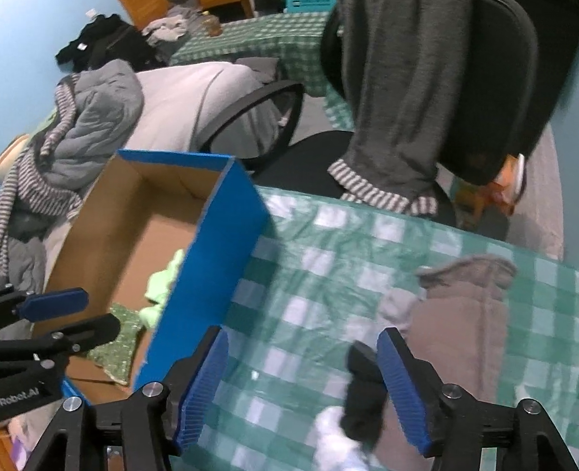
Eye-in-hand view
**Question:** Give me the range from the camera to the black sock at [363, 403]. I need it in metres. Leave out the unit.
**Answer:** 0.216

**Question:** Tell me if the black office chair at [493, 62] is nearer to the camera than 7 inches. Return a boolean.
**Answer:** False

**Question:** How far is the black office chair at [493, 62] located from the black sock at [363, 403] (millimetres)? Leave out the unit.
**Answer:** 487

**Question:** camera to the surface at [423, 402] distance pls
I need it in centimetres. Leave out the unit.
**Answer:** 6.7

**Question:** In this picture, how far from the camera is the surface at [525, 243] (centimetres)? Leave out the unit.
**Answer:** 53.2

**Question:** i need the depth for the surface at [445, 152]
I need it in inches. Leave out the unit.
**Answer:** 19.6

